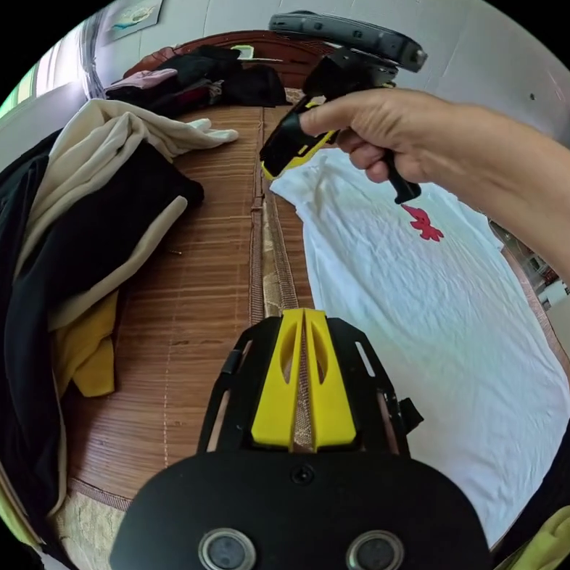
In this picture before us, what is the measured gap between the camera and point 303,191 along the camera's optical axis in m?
0.310

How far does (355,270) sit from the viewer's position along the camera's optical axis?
23.8 cm

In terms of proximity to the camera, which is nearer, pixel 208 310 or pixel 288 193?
pixel 208 310

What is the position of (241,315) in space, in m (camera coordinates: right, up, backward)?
(-0.042, -0.027, -0.190)

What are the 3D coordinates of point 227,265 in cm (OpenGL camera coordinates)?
(-6.4, 2.3, -22.6)

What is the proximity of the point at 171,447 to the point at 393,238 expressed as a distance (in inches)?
14.71

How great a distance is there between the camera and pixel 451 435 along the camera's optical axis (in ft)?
0.396

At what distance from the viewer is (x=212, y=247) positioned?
0.240 metres

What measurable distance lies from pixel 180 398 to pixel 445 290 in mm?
350

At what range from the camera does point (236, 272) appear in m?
0.220

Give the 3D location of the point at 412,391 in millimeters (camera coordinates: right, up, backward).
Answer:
(121, -98, -153)

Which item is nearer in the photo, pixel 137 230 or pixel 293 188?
pixel 137 230

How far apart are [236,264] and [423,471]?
8.98 inches

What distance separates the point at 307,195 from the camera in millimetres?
305

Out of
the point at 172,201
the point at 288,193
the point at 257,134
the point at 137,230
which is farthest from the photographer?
the point at 257,134

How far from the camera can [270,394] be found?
69mm

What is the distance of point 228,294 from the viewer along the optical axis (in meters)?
0.203

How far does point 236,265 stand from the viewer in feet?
0.743

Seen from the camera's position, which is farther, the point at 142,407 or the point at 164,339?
the point at 164,339

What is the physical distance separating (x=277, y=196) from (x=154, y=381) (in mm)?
295

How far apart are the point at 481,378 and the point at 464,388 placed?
42 millimetres

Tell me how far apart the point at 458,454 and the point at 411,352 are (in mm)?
123

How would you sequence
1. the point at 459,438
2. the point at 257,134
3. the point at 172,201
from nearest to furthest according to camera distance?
the point at 459,438 < the point at 172,201 < the point at 257,134
